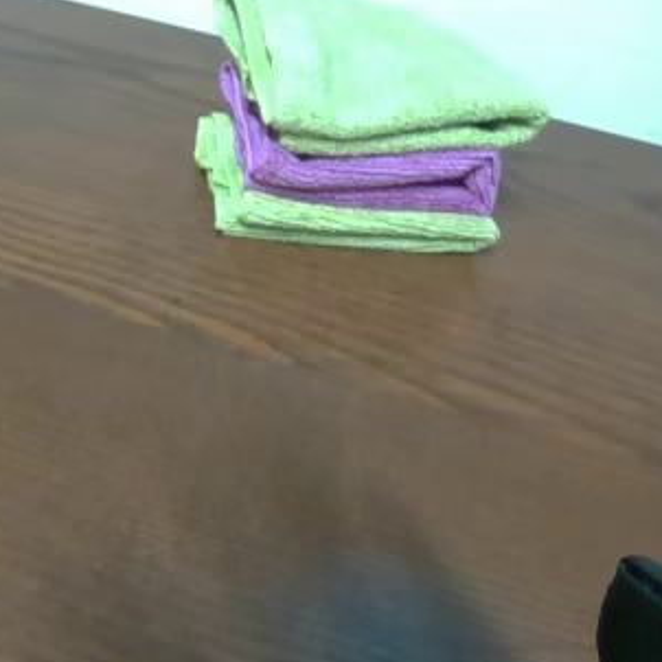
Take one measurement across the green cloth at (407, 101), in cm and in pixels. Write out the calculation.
True span ≈ 16.4 cm
Opposite edges: (222, 35), (521, 142)
Span in the image = √((521 - 222)² + (142 - 35)²) = 318 px
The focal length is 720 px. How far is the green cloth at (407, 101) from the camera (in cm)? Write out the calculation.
Distance = focal length · true span / span in the image = 720 · 16.4 / 318 = 37.1 cm
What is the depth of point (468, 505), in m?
0.282
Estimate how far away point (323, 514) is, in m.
0.270
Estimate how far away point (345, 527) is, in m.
0.266
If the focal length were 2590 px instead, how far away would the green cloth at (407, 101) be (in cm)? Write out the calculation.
Distance = focal length · true span / span in the image = 2590 · 16.4 / 318 = 133.6 cm
